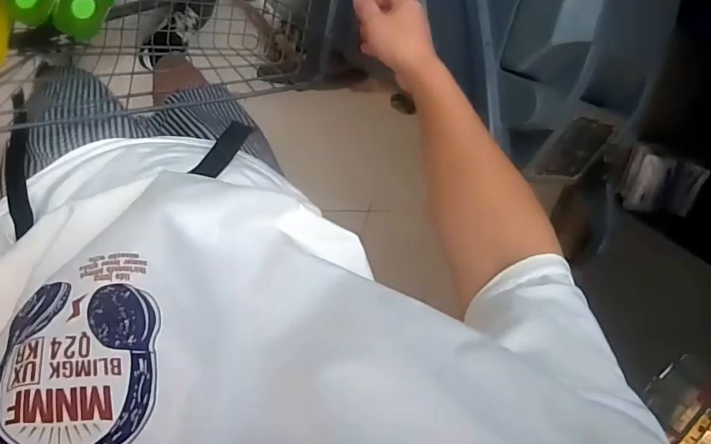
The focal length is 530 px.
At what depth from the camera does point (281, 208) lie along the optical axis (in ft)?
1.413

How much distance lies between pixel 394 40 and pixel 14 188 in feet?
1.336

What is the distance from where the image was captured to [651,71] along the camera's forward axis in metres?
0.833

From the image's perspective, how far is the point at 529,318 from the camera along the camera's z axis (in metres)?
0.348

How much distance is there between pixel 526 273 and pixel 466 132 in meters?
0.142

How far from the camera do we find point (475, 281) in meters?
0.434

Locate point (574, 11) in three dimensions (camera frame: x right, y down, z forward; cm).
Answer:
(32.4, -28.9, 66.9)

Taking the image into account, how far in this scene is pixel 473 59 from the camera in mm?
769

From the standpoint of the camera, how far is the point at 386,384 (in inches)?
10.37

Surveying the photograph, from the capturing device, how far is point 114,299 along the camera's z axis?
244 millimetres

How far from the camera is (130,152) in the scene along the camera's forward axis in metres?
0.454

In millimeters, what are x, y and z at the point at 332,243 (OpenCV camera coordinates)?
(-19, 18, 443)

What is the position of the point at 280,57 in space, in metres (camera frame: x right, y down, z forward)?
(-0.186, -0.411, 1.261)

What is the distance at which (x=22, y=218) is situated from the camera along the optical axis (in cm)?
40.6
